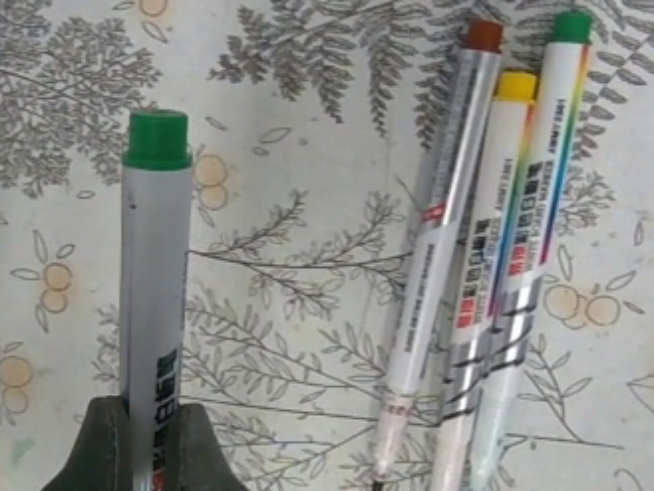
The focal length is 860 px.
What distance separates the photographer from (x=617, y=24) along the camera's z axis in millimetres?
241

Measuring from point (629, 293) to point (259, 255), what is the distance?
100 millimetres

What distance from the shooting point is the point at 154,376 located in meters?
0.131

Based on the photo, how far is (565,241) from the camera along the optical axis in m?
0.247

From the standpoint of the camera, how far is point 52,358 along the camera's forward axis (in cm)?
27.0

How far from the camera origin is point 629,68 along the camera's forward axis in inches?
9.53

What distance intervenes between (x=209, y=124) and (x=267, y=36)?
0.097 ft

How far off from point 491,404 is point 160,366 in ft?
0.446

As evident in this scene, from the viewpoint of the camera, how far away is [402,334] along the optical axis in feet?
0.811

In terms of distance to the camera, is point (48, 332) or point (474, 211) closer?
point (474, 211)

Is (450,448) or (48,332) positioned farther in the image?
(48,332)

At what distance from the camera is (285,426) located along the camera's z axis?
0.262 meters

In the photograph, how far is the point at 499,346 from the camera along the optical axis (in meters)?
0.243

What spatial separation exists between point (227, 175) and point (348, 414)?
0.080 m

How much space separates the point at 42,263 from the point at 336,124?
0.102 meters

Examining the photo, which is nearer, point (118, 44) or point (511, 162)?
point (511, 162)

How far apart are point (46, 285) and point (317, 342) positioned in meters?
0.089

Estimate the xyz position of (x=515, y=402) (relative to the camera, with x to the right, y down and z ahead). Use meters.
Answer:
(0.051, 0.044, 0.252)

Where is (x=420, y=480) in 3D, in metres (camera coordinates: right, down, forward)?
(0.026, 0.069, 0.258)

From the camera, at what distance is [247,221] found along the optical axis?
10.16 inches

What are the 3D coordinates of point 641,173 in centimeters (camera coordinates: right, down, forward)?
(7.9, -1.8, 24.3)
